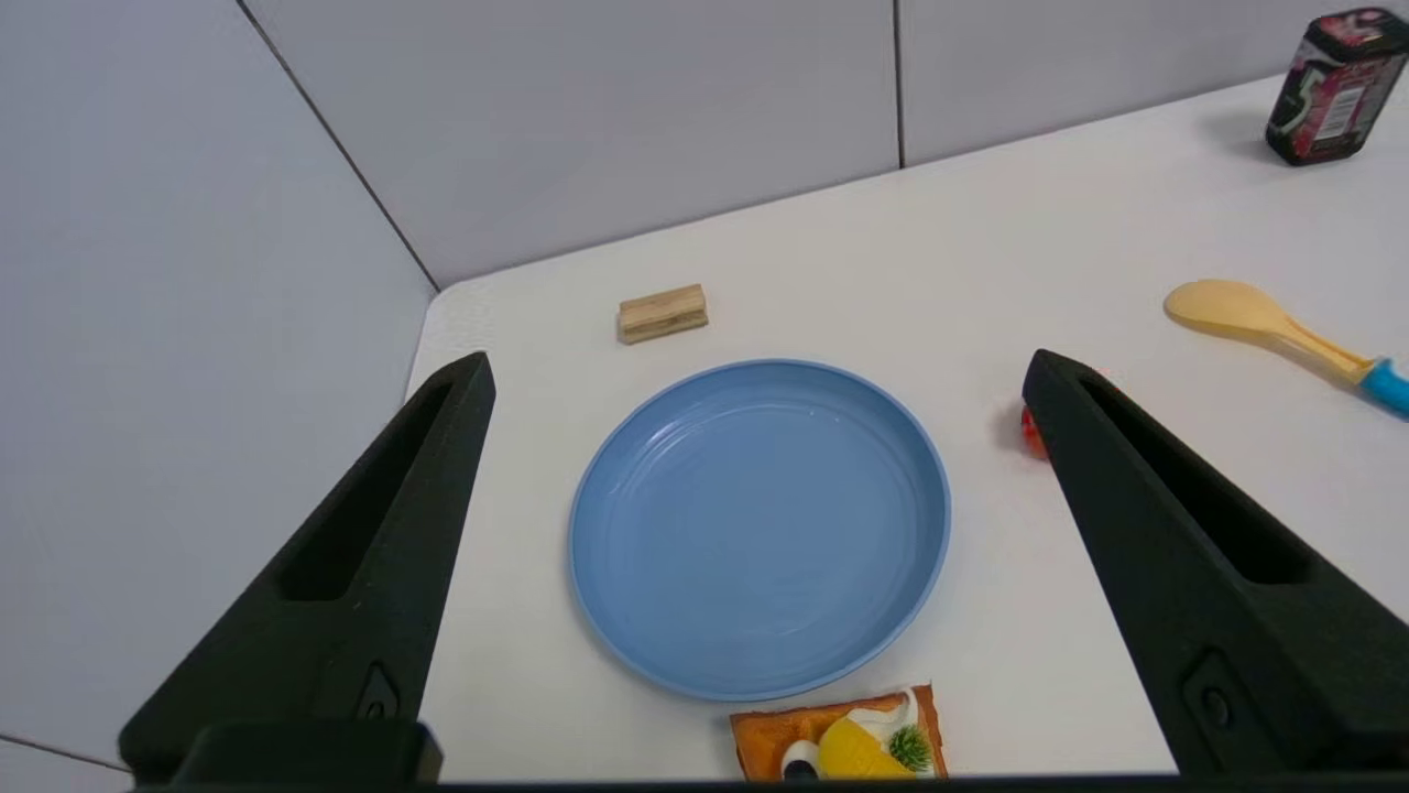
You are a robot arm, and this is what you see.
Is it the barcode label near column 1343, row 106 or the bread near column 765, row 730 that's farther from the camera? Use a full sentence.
Between the barcode label near column 1343, row 106 and the bread near column 765, row 730, the greater distance from the camera belongs to the barcode label.

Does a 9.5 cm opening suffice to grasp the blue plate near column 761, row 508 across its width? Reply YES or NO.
NO.

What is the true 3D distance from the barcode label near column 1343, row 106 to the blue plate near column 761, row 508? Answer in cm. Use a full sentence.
The segment joining the barcode label near column 1343, row 106 and the blue plate near column 761, row 508 has a length of 43.6 cm.

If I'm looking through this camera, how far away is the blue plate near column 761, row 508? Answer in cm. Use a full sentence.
The blue plate near column 761, row 508 lies at roughly 39.0 cm from the camera.

